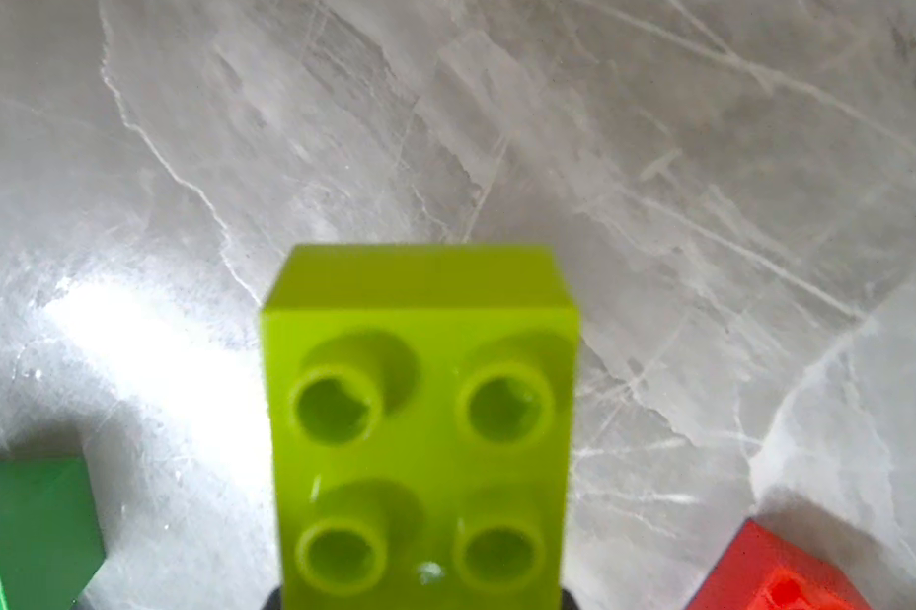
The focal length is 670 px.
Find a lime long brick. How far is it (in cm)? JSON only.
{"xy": [416, 342], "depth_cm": 6.5}
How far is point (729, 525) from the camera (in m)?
0.183
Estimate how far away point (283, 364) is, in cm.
6.6
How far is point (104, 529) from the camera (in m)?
0.191
